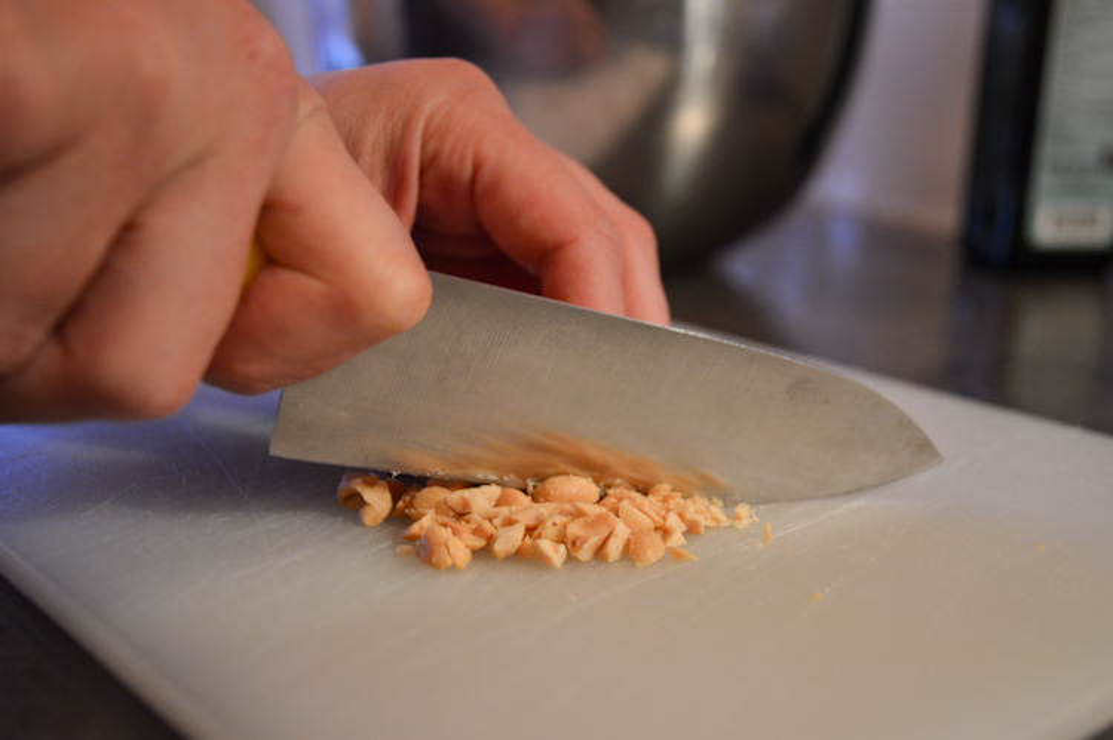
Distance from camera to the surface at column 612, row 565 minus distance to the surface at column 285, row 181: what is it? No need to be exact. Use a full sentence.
Relative to the camera, the surface at column 612, row 565 is deeper than the surface at column 285, row 181 by 65 millimeters.
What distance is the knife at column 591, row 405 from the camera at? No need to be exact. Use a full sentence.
Relative to the camera, the knife at column 591, row 405 sits at a depth of 385 millimeters.
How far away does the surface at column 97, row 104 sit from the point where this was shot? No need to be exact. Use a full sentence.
The surface at column 97, row 104 sits 269 millimeters from the camera.
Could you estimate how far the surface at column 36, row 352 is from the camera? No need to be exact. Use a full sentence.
The picture puts the surface at column 36, row 352 at a depth of 292 millimeters.
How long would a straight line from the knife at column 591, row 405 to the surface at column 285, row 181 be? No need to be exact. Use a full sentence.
The knife at column 591, row 405 and the surface at column 285, row 181 sit about 113 millimeters from each other.
